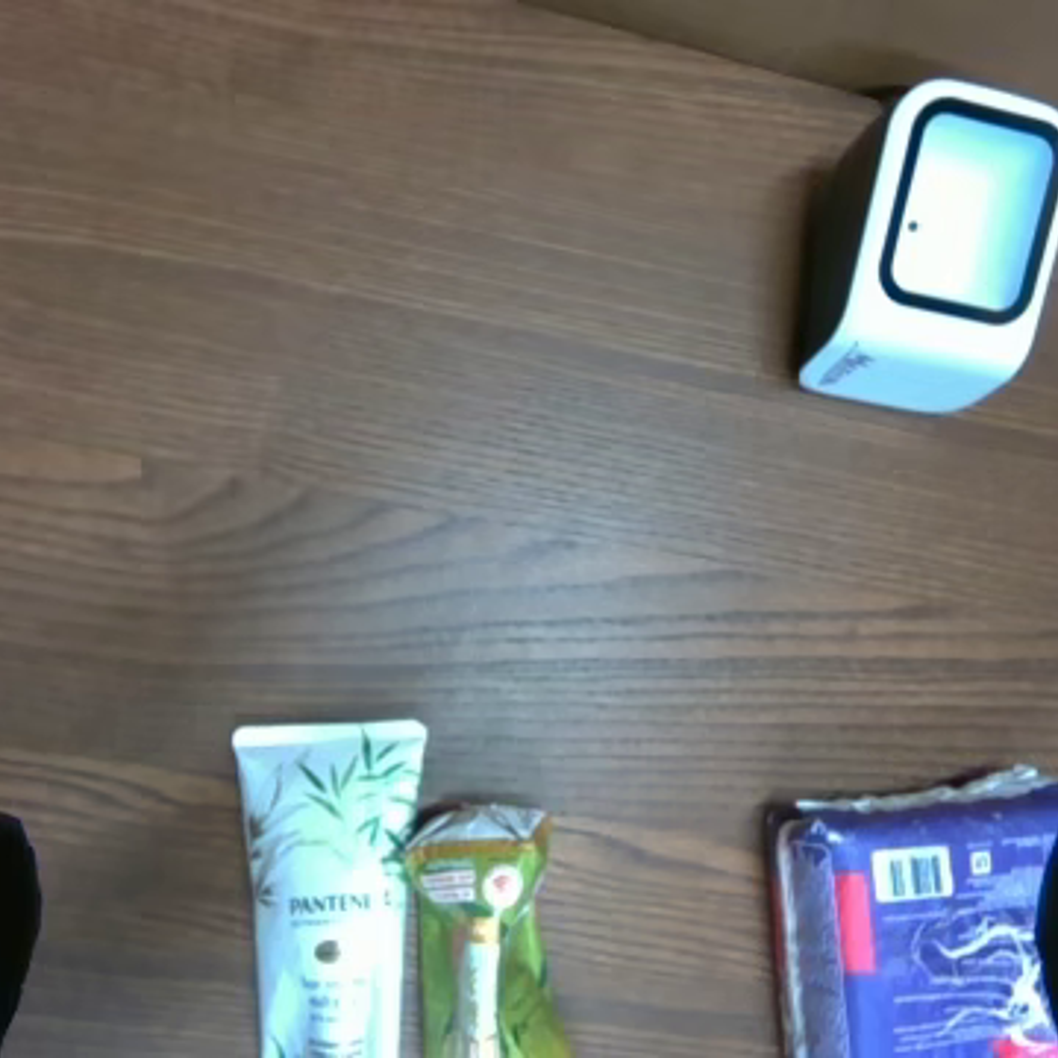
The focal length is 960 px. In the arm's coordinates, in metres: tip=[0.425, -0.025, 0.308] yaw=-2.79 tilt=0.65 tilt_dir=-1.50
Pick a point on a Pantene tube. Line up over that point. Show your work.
Pantene tube: at (330, 774)
Where the gripper would land: (362, 730)
Offset right in the picture ≈ -0.013 m
Offset up in the picture ≈ -0.017 m
Picture right, in the arm's axes = (cos(yaw), sin(yaw)) = (cos(-2.79), sin(-2.79)) = (-0.939, -0.344)
Picture up, in the arm's axes = (-sin(yaw), cos(yaw)) = (0.344, -0.939)
Move = offset right × picture right + offset up × picture up = -0.013 × (-0.939, -0.344) + (-0.017) × (0.344, -0.939) = (0.006, 0.020) m
Target = tip + move = (0.425, -0.025) + (0.006, 0.020) = (0.431, -0.005) m
Distance to move = √(0.006² + 0.020²) = 0.021 m
Already lined up (within 0.02 m)? 0.021 ≥ 0.02, so no
